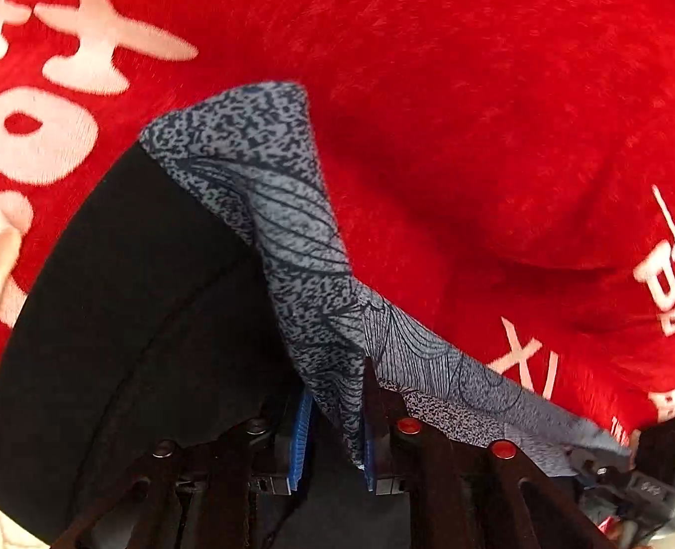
The point at 377,452 or the point at 297,61, which one's closer?
The point at 377,452.

Identify whichever of the point at 316,103 and the point at 261,435 lies farther from the camera.
The point at 316,103.

what depth is the point at 462,254 at
Roughly 199 mm.

How far away from the viewer does the point at 225,445 sit?
Roughly 69 mm.

For this image, determine the depth of the point at 447,297.
Roughly 203 mm.

